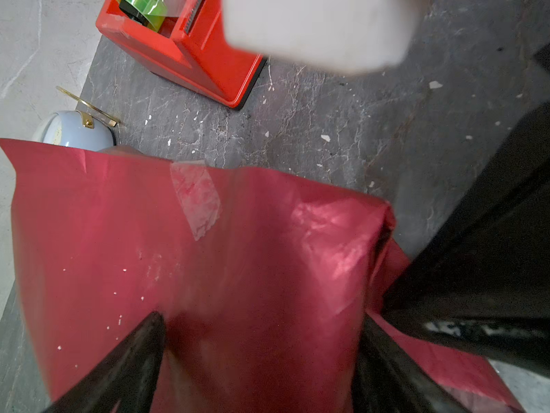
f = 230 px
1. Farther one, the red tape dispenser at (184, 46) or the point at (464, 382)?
The red tape dispenser at (184, 46).
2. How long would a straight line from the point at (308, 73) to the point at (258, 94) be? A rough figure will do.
Around 0.04 m.
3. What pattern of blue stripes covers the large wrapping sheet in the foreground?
The large wrapping sheet has no blue stripes; it is plain red.
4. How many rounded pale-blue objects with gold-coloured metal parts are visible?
There is one rounded pale-blue object with gold-coloured metal parts.
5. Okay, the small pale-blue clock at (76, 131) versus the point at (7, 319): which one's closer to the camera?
The small pale-blue clock at (76, 131).
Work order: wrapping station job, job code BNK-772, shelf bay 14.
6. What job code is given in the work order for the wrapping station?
BNK-772
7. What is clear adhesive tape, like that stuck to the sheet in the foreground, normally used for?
It is normally used for sticking things together or holding paper closed.
